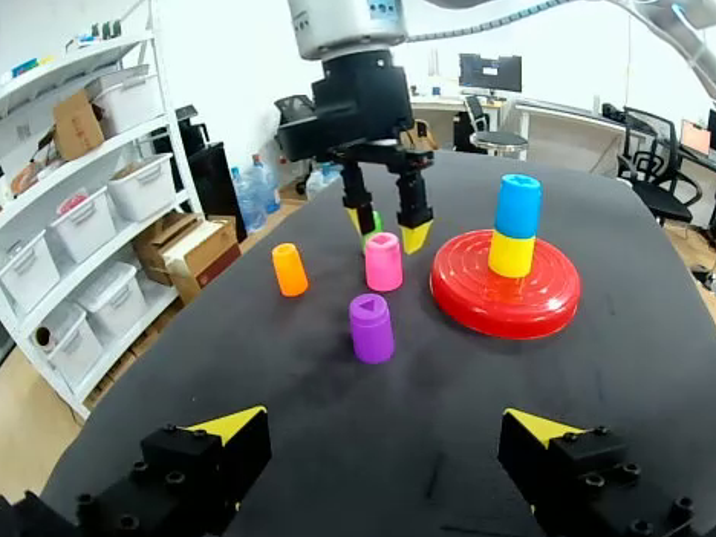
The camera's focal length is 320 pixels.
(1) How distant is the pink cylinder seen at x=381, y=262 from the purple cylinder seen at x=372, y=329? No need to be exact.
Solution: 0.10 m.
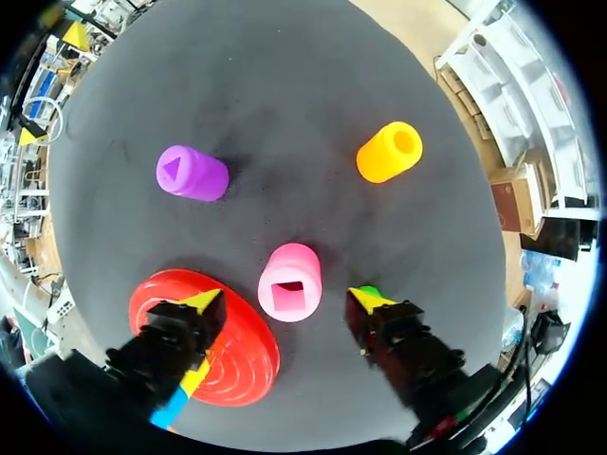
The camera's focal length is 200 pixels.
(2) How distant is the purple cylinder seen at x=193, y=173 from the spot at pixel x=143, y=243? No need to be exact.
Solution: 0.12 m.
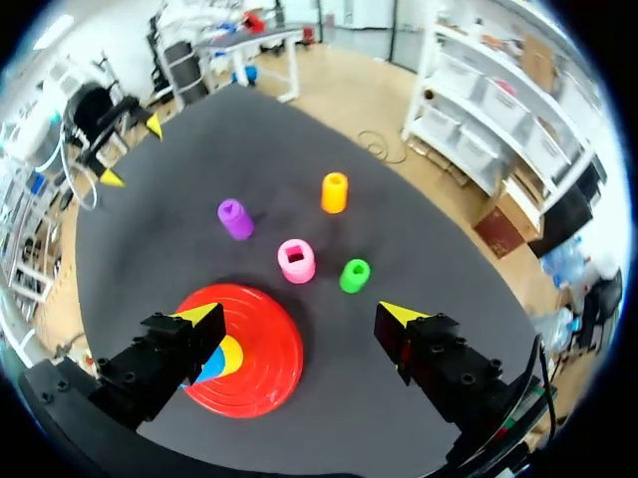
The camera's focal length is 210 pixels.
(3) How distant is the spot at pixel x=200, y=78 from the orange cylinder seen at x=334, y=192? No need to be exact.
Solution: 1.69 m.
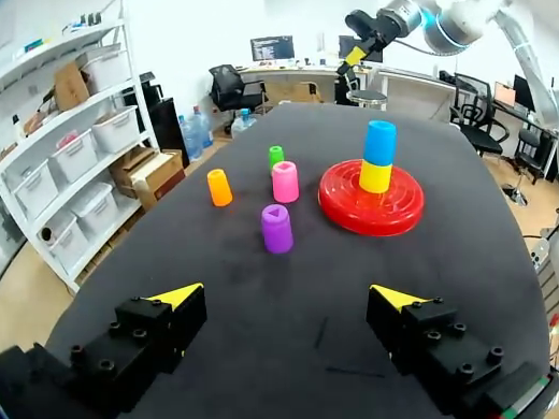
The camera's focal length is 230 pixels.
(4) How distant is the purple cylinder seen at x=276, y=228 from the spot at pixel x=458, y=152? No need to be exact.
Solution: 0.58 m.
